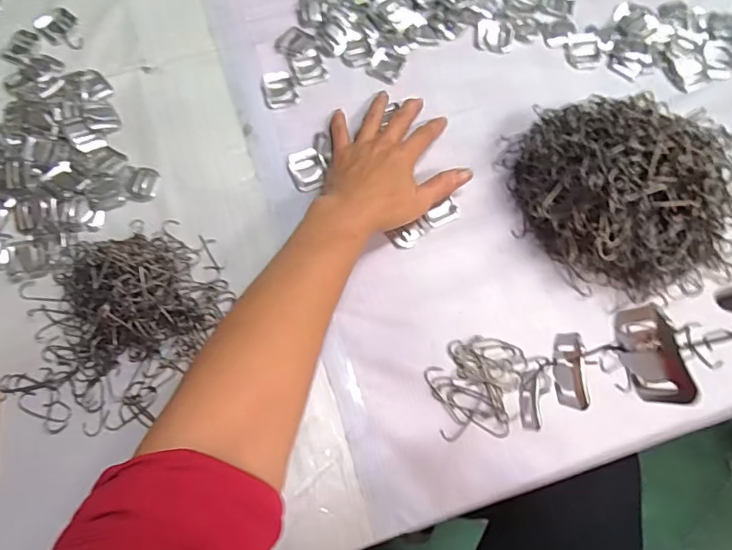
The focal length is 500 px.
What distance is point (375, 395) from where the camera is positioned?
37.9 cm

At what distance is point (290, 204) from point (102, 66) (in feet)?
0.776

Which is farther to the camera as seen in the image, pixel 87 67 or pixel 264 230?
pixel 87 67

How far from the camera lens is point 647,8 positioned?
547 millimetres

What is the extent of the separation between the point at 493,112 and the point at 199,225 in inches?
11.56

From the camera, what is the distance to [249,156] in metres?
0.454

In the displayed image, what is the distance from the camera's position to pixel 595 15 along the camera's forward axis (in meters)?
0.545

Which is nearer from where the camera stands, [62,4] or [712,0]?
[62,4]

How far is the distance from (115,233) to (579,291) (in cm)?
38.9

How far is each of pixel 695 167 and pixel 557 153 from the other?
0.307 feet

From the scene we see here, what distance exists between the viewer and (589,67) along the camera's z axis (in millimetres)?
518

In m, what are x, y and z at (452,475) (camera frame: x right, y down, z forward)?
(0.063, 0.147, 0.364)

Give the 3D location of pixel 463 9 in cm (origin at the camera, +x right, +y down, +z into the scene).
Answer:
(9.7, -26.8, 52.7)

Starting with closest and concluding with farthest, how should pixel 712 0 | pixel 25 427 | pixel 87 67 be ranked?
pixel 25 427
pixel 87 67
pixel 712 0

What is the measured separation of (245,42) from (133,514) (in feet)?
1.495

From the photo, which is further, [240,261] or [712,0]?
[712,0]

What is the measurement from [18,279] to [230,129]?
21.9 centimetres

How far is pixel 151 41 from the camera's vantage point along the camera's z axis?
0.499 meters

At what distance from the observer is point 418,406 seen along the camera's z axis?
0.379m

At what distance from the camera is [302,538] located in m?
0.340

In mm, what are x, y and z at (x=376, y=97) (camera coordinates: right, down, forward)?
(9, -166, 480)

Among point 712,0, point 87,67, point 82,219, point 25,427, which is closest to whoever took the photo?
point 25,427

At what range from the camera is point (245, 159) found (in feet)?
1.487
